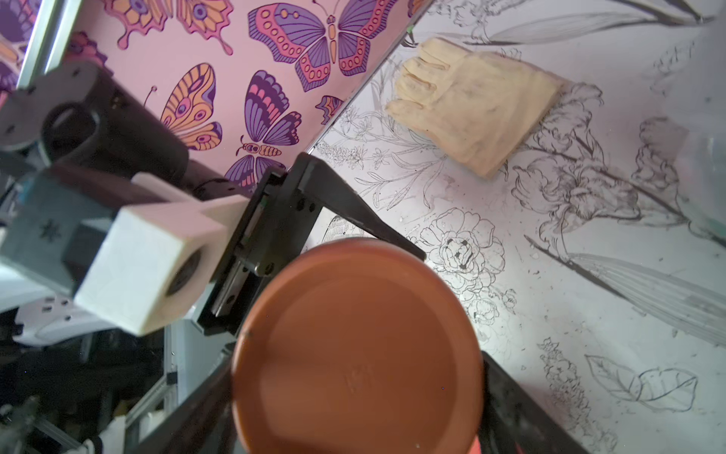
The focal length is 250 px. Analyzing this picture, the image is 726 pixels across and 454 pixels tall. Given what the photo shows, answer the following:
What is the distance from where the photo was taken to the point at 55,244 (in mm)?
69

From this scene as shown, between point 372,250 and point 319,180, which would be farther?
point 319,180

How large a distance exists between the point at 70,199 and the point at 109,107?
0.082 metres

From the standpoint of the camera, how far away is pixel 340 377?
3.12 inches

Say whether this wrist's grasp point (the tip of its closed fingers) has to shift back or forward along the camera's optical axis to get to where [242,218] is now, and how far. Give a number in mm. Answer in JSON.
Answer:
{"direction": "forward", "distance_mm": 51}

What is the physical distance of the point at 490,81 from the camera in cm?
35.0

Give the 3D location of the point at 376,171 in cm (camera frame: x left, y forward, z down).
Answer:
(-3.5, 44.7, -8.4)

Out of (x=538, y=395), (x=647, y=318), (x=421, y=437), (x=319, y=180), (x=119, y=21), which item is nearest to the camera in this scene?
(x=421, y=437)

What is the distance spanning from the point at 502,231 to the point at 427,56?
29.8cm

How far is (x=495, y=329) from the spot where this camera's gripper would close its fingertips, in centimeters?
25.8

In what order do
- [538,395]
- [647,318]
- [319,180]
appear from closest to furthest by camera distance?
[319,180]
[647,318]
[538,395]

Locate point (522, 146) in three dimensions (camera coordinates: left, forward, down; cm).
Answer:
(-20.6, 31.6, -8.8)

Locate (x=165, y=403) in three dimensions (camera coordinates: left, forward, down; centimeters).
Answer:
(51.7, 69.0, 45.6)

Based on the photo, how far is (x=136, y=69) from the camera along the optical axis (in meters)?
0.416

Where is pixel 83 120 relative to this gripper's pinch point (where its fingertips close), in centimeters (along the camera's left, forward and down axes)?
(12.5, 2.0, -9.4)

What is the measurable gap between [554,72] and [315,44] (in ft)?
1.325

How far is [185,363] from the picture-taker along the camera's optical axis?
674 millimetres

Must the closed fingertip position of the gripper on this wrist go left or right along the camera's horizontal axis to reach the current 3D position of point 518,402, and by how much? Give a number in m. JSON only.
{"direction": "right", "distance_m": 0.043}

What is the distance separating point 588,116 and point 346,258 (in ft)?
1.159

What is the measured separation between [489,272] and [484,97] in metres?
0.222

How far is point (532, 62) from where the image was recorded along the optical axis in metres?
0.332

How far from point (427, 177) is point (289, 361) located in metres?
0.348

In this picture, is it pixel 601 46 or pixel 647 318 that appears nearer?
pixel 647 318

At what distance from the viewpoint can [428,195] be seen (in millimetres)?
377

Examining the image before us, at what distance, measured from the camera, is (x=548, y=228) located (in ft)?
0.927

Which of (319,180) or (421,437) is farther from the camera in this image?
(319,180)

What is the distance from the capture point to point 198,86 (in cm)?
46.7
